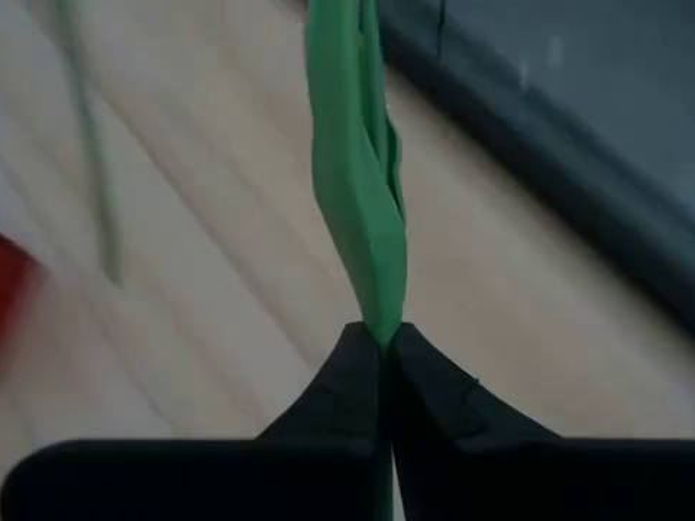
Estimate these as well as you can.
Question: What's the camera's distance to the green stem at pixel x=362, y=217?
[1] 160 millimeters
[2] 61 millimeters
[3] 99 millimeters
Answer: 3

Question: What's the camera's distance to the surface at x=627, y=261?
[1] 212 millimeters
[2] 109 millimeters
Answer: 1

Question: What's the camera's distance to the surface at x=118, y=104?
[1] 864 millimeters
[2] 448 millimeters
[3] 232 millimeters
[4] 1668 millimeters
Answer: 3

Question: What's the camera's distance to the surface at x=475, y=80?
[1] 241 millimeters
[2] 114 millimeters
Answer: 1

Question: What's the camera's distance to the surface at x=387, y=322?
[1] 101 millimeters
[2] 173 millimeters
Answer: 1

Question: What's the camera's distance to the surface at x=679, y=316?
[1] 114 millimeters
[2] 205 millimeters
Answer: 2

